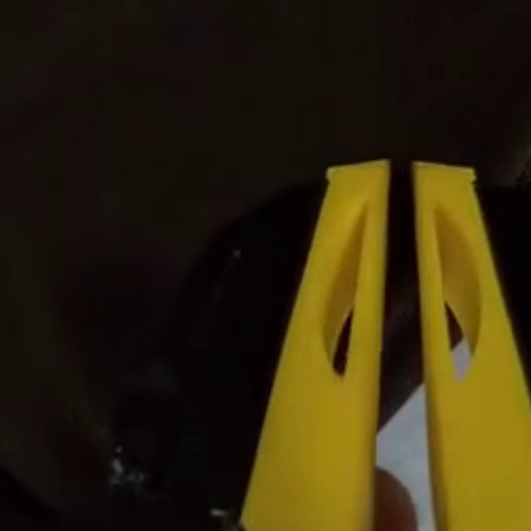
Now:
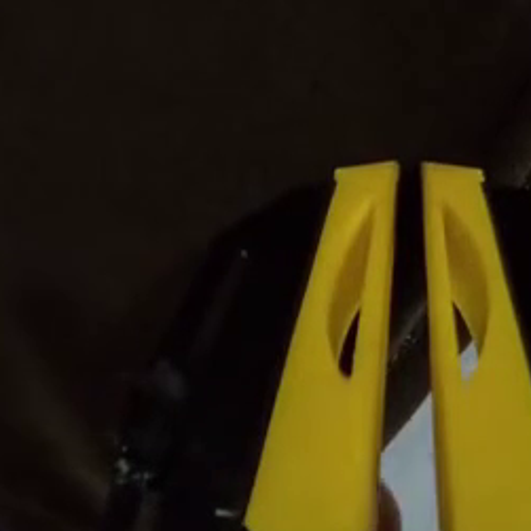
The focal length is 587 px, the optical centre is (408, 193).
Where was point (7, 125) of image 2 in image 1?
[38, 103]
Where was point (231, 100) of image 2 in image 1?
[234, 90]
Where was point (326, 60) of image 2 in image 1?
[323, 55]
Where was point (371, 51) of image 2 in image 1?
[365, 48]
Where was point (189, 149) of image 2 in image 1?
[195, 134]
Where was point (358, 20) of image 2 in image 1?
[354, 16]
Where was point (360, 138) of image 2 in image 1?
[356, 137]
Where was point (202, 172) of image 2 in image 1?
[206, 157]
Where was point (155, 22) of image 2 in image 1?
[168, 13]
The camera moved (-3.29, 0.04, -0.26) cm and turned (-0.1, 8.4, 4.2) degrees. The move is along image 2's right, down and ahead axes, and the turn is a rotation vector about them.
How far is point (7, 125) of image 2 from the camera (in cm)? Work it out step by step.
In image 1: (38, 103)
Lens distortion: too large to triangulate
Estimated depth ≈ 19.3 cm
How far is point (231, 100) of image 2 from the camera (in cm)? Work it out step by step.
In image 1: (234, 90)
Lens distortion: too large to triangulate
Estimated depth ≈ 19.3 cm
